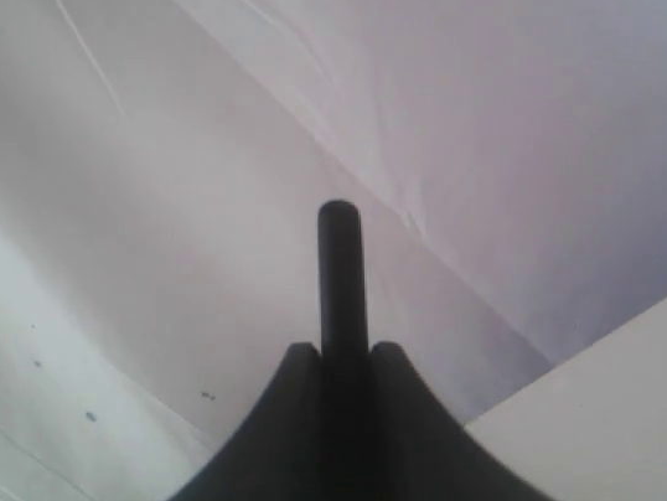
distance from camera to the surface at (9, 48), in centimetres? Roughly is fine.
40 centimetres

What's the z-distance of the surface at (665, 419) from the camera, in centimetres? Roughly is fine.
28 centimetres

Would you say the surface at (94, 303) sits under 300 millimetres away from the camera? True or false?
false

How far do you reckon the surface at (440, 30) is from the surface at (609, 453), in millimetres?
250 millimetres

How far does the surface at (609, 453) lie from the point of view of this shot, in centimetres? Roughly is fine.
29 centimetres

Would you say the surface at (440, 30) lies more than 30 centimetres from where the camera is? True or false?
true

